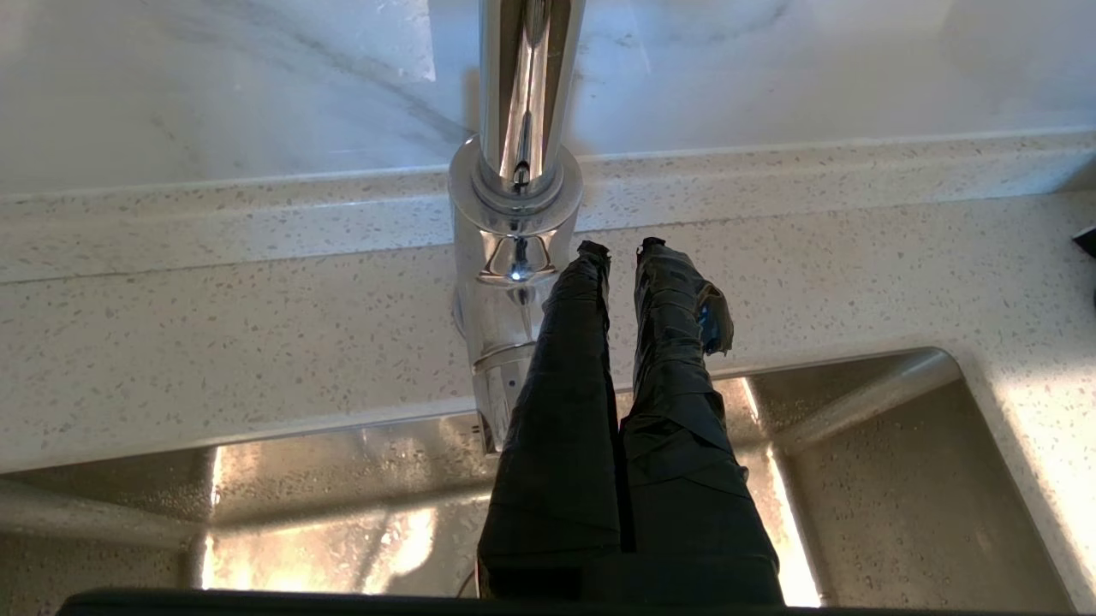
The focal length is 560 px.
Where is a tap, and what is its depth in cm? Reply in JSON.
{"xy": [515, 176], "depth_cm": 16.7}
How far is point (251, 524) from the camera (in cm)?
40.3
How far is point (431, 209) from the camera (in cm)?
26.7
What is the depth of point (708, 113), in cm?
26.0
